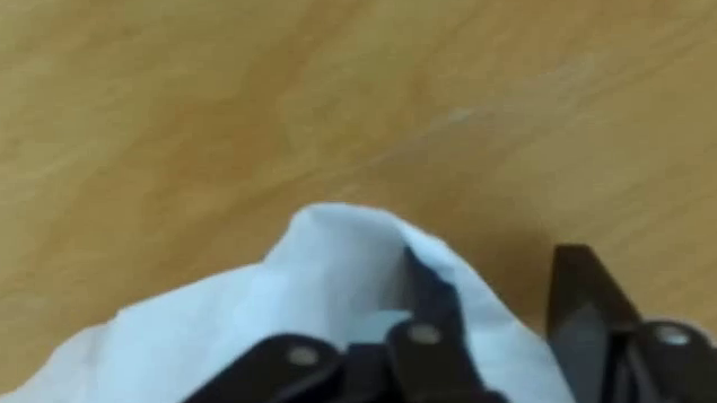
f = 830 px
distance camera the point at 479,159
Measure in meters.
The distance between the lens and the point at 479,159 is 0.172 meters.
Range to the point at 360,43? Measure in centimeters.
The depth of the point at 360,43 is 16.5 centimeters.
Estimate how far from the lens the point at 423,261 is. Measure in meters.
From the viewpoint of this photo, the point at 423,261 is 0.158 meters away.
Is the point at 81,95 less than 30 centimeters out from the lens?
yes
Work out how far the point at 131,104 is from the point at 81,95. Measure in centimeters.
Measured in 3D, the distance from the point at 131,104 to the point at 81,95 is 0.9 centimeters.
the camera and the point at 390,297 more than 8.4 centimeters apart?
yes
